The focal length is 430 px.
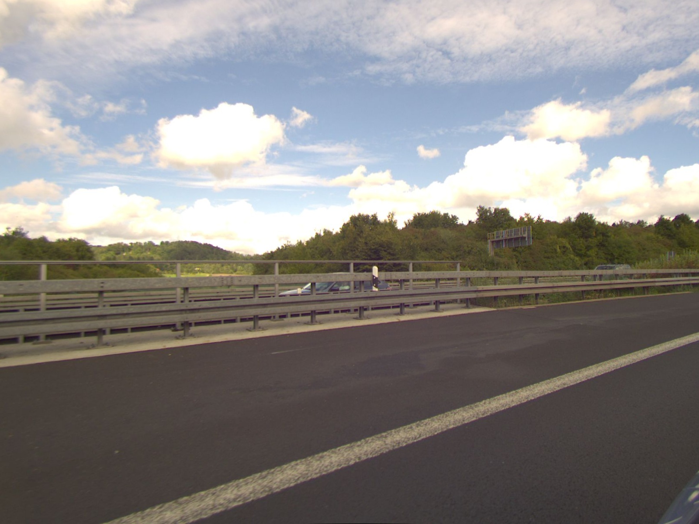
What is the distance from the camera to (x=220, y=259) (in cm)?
916

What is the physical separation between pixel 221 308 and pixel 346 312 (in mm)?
3842

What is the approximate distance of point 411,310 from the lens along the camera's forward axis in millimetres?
11573

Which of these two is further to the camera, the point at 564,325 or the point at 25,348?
the point at 564,325

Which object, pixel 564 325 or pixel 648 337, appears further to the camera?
pixel 564 325

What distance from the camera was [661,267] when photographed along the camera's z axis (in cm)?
2352

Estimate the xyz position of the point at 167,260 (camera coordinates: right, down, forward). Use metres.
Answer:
(-3.55, -0.04, 8.59)

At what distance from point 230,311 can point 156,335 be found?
1.36 meters

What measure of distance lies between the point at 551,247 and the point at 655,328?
74428 millimetres

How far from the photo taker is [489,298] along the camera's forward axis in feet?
43.5

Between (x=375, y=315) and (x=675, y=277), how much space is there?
1726 centimetres

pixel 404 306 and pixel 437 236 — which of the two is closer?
pixel 404 306

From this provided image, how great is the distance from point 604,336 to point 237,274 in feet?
22.9

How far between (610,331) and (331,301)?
5.75 meters

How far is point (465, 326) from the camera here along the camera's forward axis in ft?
29.9

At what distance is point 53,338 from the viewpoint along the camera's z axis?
27.3 feet

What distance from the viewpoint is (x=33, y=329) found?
20.6ft

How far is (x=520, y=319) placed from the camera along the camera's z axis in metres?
10.3

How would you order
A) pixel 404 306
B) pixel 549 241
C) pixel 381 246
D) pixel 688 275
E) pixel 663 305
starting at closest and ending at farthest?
pixel 404 306 < pixel 663 305 < pixel 688 275 < pixel 381 246 < pixel 549 241

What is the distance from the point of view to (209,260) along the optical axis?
9.07 metres

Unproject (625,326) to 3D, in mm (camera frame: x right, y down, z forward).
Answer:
(5944, 1342, 9167)

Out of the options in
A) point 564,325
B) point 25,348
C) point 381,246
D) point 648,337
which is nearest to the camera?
point 25,348

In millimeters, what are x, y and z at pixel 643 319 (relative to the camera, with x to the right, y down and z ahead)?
(7169, 1345, 10356)
